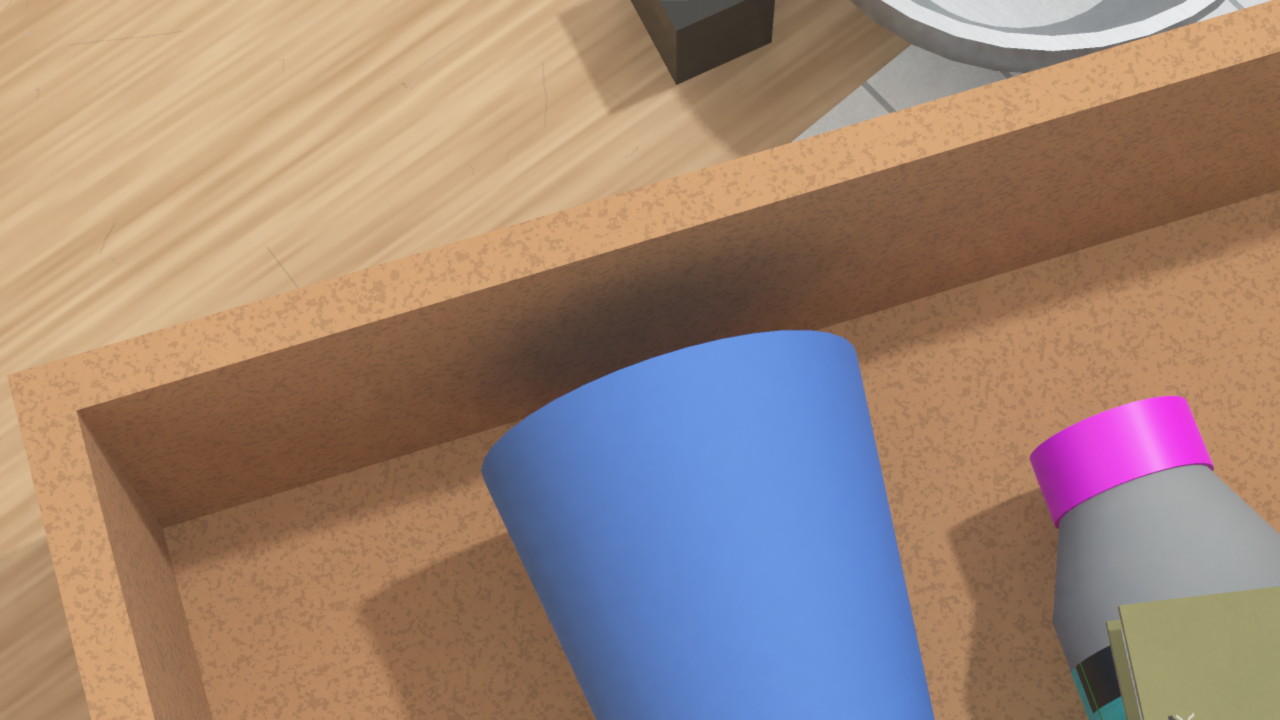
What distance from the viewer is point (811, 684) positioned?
397 millimetres

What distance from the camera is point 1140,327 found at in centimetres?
48.0

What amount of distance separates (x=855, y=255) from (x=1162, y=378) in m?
0.071

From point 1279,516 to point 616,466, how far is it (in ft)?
0.456

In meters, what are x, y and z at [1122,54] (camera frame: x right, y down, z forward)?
(0.081, -0.051, 0.420)

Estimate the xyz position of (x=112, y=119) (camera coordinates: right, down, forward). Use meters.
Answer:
(-0.106, -0.048, 0.503)

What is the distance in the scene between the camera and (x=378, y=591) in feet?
1.526

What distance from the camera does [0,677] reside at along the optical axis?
0.466 m

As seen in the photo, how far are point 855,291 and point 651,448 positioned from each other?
0.078 metres

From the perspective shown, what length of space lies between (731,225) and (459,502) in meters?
0.089

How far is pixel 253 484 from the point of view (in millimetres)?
462

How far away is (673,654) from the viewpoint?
0.400m

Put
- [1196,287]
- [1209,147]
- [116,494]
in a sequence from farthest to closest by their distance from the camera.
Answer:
[1196,287] → [1209,147] → [116,494]

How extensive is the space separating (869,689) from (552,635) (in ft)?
0.267

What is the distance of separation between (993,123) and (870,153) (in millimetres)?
21

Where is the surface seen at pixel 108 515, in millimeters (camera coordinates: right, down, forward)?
(-86, 25, 402)

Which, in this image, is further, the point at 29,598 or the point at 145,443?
the point at 29,598

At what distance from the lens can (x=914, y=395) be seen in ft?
1.563

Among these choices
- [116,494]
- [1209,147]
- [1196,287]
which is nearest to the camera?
[116,494]

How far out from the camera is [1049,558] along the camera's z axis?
46.6 cm

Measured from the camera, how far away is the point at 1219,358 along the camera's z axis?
47.8cm

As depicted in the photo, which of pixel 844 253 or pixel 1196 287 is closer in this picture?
pixel 844 253

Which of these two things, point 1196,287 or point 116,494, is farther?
point 1196,287
